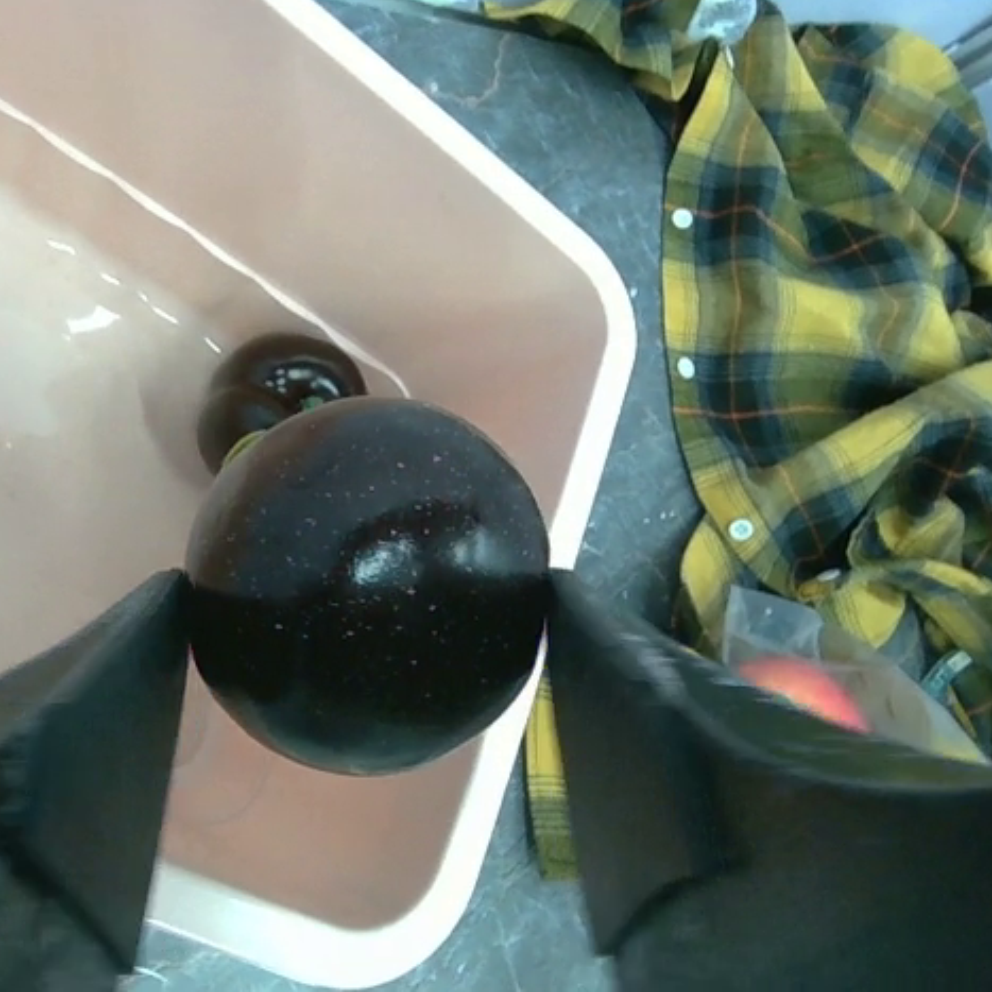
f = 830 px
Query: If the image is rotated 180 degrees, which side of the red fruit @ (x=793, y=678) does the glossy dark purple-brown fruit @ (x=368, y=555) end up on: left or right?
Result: right
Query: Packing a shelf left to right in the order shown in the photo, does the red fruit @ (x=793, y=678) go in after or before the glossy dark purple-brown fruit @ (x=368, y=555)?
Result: after
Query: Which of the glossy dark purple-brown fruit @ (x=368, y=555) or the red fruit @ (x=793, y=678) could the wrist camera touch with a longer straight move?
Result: the red fruit
